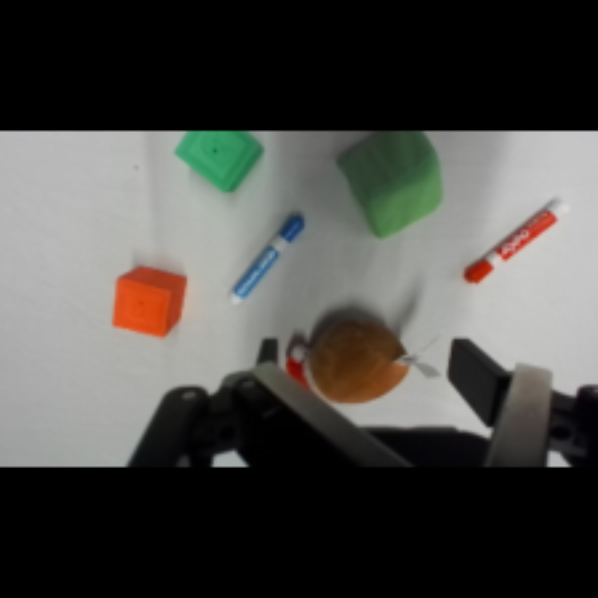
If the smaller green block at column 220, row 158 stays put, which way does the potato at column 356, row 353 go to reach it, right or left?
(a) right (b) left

b

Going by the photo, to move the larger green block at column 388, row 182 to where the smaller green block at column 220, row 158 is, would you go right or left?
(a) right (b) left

b

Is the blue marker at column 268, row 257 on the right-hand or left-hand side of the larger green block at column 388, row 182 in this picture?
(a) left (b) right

a

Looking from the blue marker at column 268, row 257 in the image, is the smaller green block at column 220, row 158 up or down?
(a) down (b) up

b

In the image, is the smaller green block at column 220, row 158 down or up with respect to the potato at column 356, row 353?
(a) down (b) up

b

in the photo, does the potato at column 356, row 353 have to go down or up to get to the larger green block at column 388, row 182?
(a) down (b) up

b

